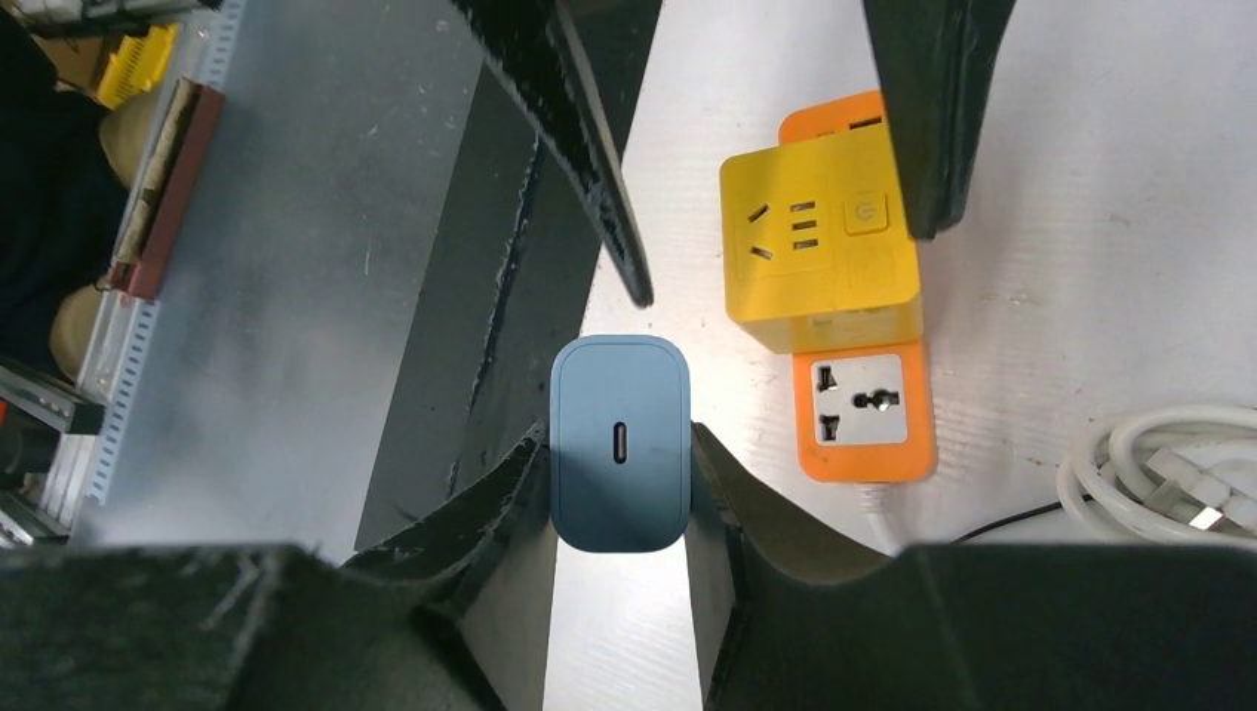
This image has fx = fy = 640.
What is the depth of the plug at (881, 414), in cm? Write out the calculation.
True size ≈ 4.9 cm
Edges: (796, 424), (932, 409)
Size in pixels = √((932 − 796)² + (424 − 409)²) = 137 px
Distance = focal length × true size / size in pixels = 640 × 4.9 / 137 = 22.9 cm
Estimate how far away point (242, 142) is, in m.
0.55
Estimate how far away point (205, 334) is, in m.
0.53
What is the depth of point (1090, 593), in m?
0.03
